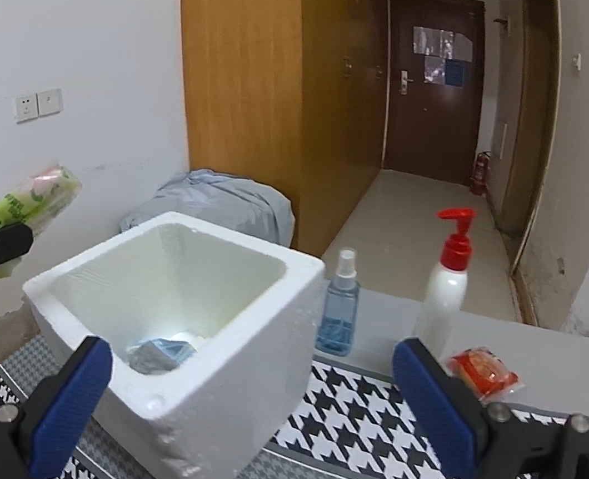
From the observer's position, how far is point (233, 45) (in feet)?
4.11

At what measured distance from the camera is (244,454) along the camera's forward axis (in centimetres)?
23.2

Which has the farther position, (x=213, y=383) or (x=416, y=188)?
(x=416, y=188)

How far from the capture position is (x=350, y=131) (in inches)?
82.90

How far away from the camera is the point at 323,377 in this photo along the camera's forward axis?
352 mm

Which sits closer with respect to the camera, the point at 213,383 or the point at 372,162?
the point at 213,383

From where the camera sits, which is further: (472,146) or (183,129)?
(472,146)

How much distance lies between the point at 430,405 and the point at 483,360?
32.9 centimetres

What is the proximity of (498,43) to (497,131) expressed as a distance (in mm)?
959

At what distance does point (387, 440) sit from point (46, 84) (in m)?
1.24

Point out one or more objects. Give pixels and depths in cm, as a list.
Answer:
- white pump bottle (445, 285): 27.8 cm
- blue-grey packet (163, 355): 28.8 cm
- red packet (482, 373): 32.2 cm
- houndstooth cloth (361, 420): 30.1 cm
- blue spray bottle (341, 301): 35.1 cm
- box (194, 398): 15.1 cm

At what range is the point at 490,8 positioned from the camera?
2.45 meters

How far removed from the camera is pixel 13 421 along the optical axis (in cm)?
5.1

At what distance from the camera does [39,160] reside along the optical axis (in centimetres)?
85.5

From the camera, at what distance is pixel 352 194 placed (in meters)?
2.46

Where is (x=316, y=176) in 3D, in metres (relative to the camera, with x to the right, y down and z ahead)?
(0.108, -0.299, 1.612)

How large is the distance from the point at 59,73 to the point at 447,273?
120.1cm

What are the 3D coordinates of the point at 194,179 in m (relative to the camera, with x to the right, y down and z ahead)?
(-0.466, -0.281, 1.532)
